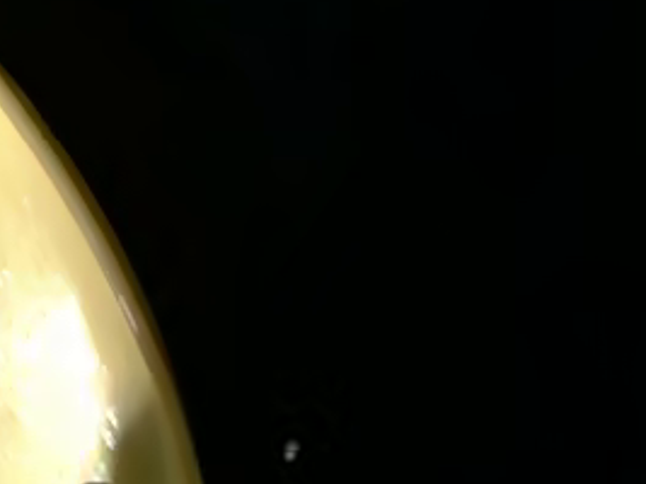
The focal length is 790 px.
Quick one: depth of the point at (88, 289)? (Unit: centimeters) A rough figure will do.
Close to 9 centimeters.
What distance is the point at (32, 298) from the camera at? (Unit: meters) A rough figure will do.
0.09 meters, roughly.
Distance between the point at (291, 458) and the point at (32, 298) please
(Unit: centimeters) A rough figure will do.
The distance is about 4 centimeters.
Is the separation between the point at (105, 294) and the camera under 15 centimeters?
yes
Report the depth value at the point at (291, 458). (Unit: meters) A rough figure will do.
0.09 meters.
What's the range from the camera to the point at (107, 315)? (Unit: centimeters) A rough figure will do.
That's 9 centimeters.
